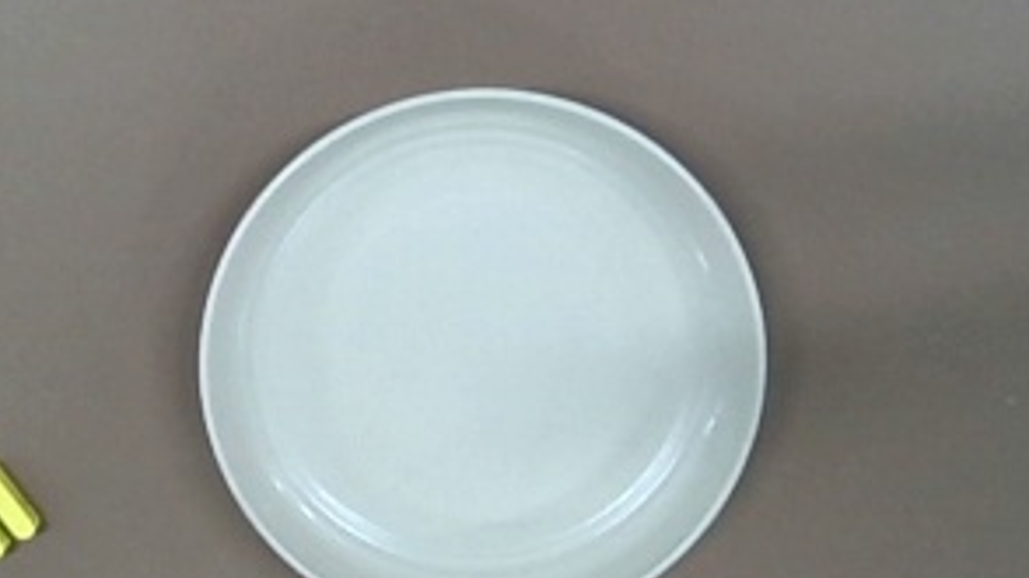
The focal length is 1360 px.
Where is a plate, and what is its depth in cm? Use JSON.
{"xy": [481, 341], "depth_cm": 49.2}
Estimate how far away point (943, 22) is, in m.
0.48
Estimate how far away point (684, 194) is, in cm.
46.8
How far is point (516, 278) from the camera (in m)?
0.49
